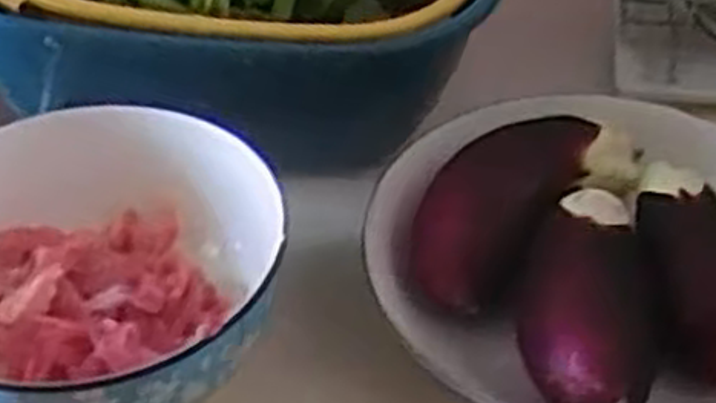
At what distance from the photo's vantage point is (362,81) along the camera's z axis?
1.499 feet

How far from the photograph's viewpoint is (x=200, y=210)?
448mm

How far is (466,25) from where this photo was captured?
0.446 metres

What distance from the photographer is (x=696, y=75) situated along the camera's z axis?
1.860 ft

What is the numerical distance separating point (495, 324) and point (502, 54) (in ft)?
0.949

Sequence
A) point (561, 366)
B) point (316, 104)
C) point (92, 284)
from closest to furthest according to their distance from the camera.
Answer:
point (561, 366) → point (92, 284) → point (316, 104)

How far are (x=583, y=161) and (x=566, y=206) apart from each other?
0.100 ft

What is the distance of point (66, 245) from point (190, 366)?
8.9cm

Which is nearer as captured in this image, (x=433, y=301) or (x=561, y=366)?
(x=561, y=366)

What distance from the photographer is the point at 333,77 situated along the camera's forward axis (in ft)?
1.492

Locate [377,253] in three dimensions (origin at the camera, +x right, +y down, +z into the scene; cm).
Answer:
(0.7, 1.9, 43.2)

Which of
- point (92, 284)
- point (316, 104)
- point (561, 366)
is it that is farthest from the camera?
point (316, 104)

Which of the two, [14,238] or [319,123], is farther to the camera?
[319,123]

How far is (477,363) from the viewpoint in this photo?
0.431 metres

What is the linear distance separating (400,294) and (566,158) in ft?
0.306

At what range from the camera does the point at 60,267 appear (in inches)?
16.60

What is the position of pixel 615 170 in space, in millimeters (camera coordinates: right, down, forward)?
(107, -13, 480)

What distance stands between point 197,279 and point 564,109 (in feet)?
0.577

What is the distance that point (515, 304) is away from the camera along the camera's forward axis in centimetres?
42.9

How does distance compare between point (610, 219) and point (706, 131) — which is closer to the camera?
point (610, 219)

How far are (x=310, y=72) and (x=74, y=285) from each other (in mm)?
119

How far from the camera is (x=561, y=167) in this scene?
0.463 meters

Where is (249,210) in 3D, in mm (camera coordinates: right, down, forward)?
(-41, 3, 441)
